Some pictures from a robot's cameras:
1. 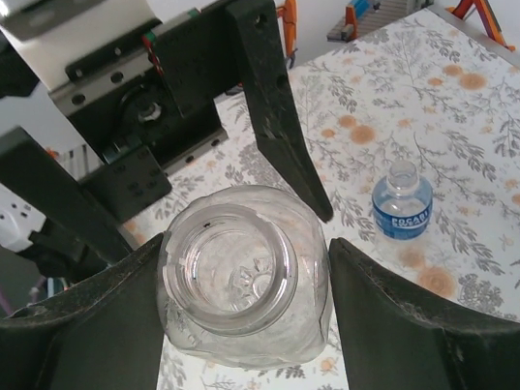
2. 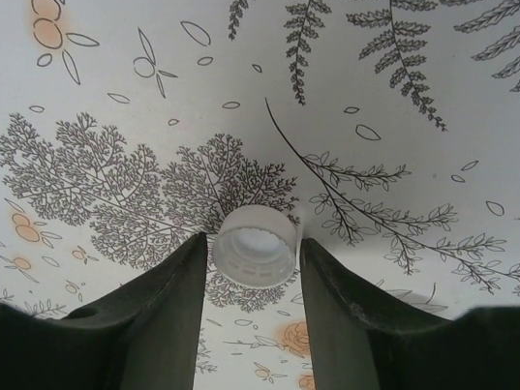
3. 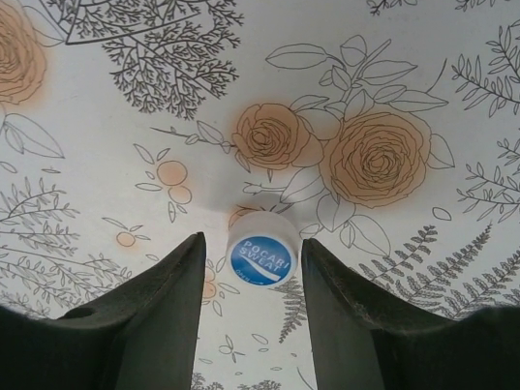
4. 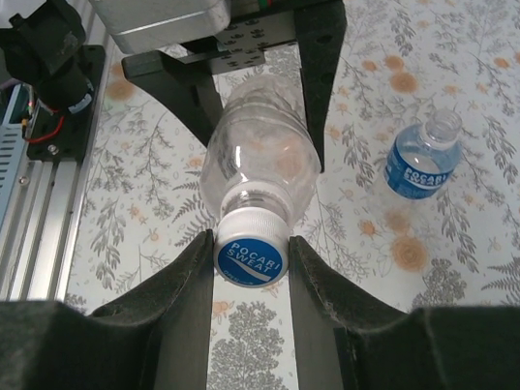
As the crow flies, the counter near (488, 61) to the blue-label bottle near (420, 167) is 355 millimeters.
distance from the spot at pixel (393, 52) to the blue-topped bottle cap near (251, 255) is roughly 559 millimeters
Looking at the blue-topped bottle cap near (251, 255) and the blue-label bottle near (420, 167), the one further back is the blue-label bottle.
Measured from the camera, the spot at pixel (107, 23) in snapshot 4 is 124 millimeters away.
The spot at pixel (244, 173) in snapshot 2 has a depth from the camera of 135 millimeters.
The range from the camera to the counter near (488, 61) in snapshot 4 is 578 millimeters.
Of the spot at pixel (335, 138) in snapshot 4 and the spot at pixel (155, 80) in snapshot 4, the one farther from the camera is the spot at pixel (335, 138) in snapshot 4.
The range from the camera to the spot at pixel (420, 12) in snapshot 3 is 120 millimeters.
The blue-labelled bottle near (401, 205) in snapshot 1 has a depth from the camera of 389 millimeters.
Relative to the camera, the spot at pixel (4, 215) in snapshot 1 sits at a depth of 428 millimeters.
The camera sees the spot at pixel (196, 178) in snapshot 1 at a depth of 652 millimeters.
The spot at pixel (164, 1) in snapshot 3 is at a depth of 125 millimeters.
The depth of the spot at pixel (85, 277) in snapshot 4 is 413 millimeters.
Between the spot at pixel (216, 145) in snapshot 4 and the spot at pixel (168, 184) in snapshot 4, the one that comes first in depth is the spot at pixel (216, 145) in snapshot 4.
